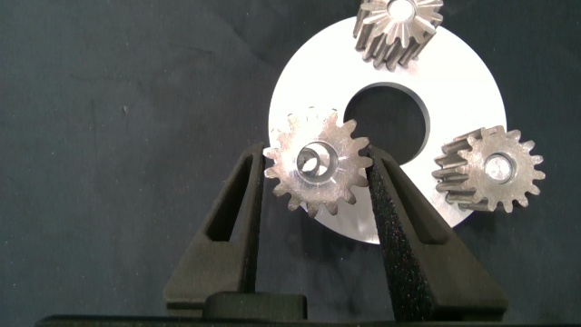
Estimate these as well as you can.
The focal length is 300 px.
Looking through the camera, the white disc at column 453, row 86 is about 17.3 cm away.
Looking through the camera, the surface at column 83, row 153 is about 18.3 cm away.
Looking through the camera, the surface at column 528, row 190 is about 14.0 cm away.
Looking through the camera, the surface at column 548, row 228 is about 17.3 cm away.
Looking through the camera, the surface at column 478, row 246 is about 17.3 cm away.
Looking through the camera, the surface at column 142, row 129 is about 18.3 cm away.
